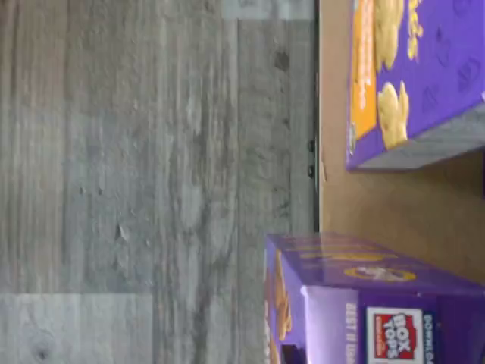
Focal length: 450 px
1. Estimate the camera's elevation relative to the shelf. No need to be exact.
~35 cm
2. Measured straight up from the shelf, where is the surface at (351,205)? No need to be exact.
~0 cm
